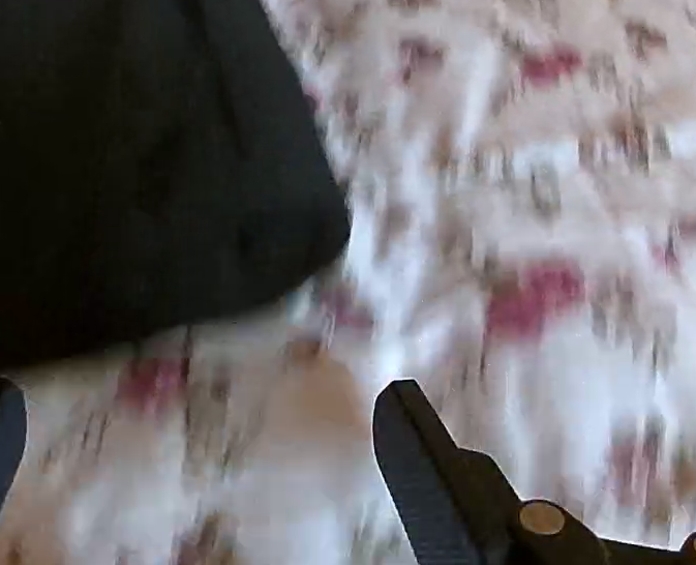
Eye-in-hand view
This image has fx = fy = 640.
The distance between the camera and the surface at <502, 201> comes out to 17.9 cm.
The distance between the camera and the surface at <223, 531> comes out to 12.6 cm.
The distance between the camera and the surface at <647, 374> comes out to 14.0 cm.
The distance between the camera and the surface at <360, 290> comes out to 16.4 cm.
The distance between the camera and the surface at <203, 84> comes out to 12.7 cm.
